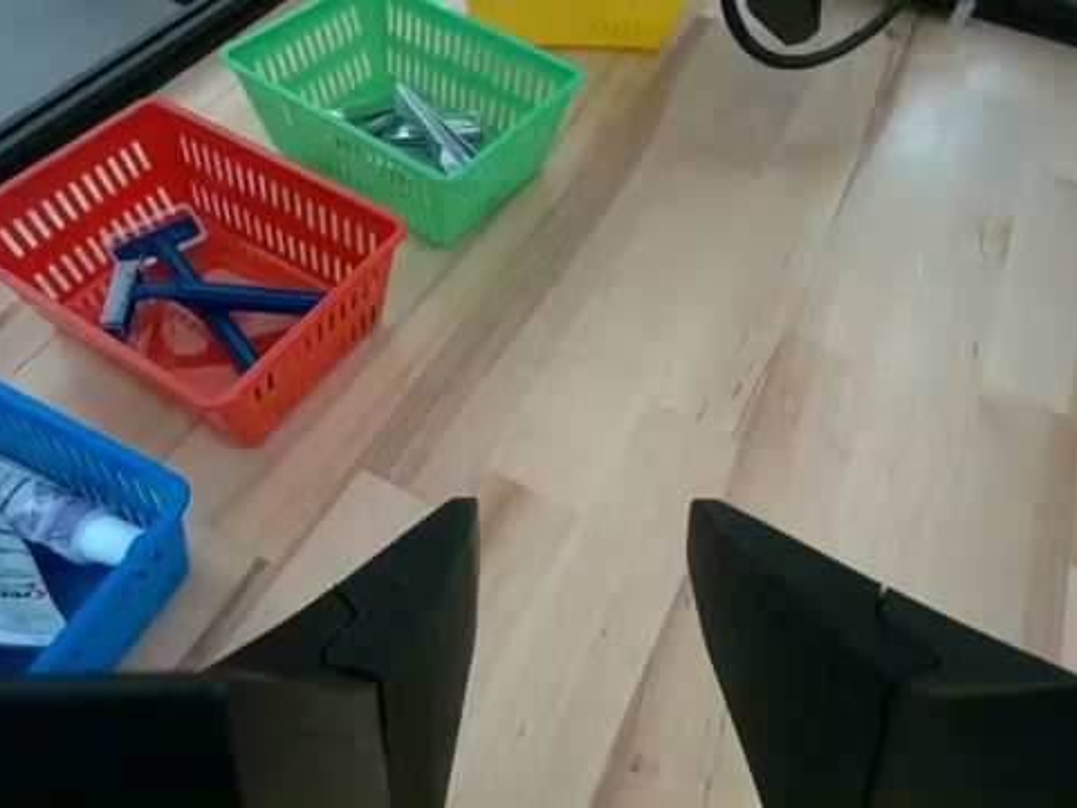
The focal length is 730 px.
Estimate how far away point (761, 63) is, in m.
0.483
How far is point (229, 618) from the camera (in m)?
0.263
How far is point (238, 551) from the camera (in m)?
0.277
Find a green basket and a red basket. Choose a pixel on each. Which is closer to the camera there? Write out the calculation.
Green basket: pixel (328, 57), depth: about 40.6 cm
Red basket: pixel (299, 236), depth: about 33.6 cm
Compare the depths: 33.6 < 40.6
Answer: red basket
